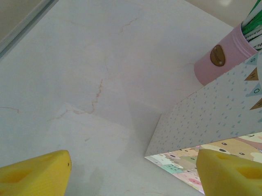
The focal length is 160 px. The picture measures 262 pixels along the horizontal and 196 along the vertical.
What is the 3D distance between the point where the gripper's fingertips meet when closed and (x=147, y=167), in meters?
0.25

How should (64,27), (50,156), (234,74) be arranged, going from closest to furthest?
1. (50,156)
2. (234,74)
3. (64,27)

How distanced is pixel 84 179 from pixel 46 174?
240 millimetres

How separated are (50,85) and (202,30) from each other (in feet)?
1.72

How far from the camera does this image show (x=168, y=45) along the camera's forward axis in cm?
47.7

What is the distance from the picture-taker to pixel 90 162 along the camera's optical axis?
0.955 ft

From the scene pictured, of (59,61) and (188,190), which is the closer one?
(188,190)

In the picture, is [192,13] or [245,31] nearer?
[245,31]

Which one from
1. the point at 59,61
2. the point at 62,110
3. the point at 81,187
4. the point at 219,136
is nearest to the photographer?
the point at 219,136

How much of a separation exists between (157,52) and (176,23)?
16.1cm

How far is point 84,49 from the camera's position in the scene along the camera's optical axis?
38.3cm

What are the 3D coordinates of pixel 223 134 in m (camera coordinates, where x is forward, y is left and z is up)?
(0.155, -0.090, -0.036)

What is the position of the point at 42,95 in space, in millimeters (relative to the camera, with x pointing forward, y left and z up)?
(312, 173, 4)

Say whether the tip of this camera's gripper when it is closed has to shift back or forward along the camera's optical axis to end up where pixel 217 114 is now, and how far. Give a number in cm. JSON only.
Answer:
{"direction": "forward", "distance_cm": 9.1}

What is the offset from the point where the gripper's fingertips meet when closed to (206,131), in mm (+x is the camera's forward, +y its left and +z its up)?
(89, -85, -3)

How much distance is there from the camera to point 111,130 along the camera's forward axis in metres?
0.33

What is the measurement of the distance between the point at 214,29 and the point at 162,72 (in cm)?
33.0

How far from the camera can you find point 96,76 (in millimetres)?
364

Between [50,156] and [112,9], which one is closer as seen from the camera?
[50,156]

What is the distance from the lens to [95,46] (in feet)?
1.30

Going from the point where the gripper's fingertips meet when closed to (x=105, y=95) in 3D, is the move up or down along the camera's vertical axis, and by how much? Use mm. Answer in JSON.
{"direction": "up", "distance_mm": 40}

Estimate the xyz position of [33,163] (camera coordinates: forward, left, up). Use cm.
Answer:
(7.4, 4.6, -3.1)

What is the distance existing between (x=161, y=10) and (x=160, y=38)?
0.432 ft

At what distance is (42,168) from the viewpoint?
0.07 metres

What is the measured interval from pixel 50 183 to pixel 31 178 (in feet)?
0.04

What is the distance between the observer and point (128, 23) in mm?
463

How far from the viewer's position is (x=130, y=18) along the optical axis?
0.47m
